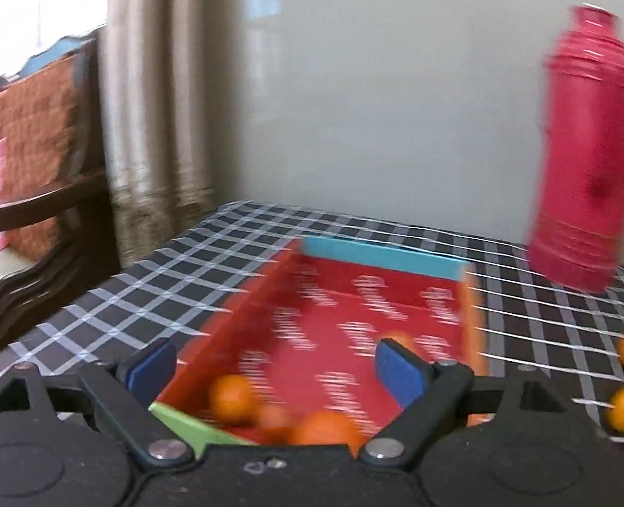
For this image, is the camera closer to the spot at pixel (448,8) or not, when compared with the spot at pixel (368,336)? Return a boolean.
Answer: false
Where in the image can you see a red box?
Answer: (385,261)
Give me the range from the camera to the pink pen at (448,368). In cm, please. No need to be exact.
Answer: not found
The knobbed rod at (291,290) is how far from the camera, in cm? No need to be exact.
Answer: not in the image
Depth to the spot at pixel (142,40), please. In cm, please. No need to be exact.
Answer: 47 centimeters
